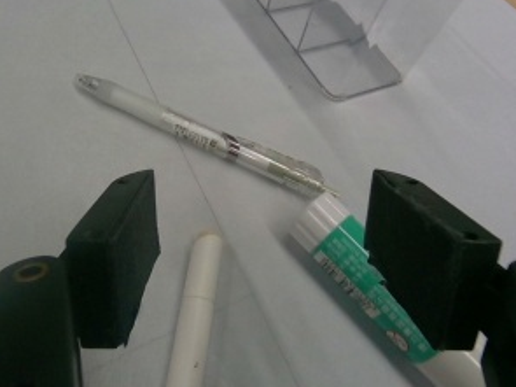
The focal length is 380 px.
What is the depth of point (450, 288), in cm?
7.0
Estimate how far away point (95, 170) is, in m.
0.18
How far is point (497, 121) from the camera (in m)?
0.23
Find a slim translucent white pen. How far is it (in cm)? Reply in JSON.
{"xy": [289, 172], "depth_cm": 18.4}
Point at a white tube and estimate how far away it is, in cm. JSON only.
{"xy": [200, 289], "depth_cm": 14.8}
